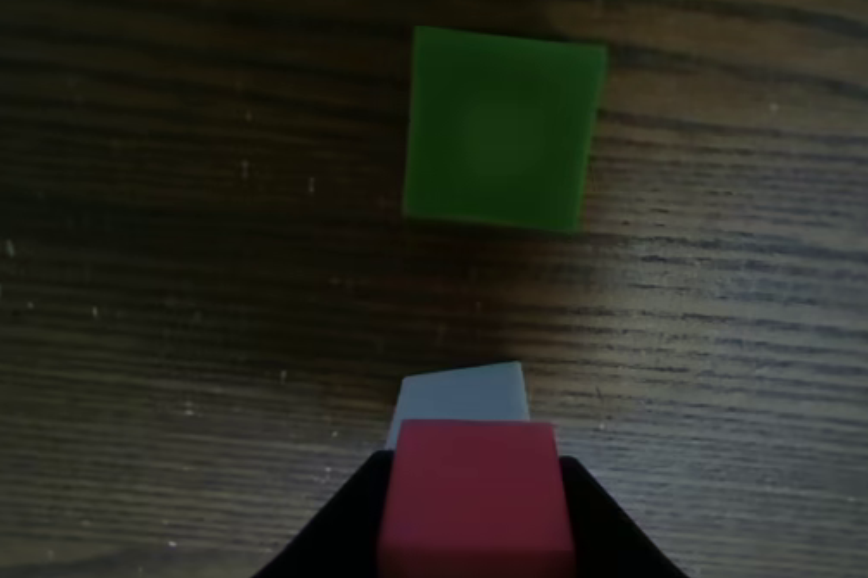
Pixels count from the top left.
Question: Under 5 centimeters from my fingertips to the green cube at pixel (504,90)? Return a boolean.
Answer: False

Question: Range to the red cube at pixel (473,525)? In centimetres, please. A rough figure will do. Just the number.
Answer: 7

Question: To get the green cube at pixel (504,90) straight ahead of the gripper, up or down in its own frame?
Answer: up

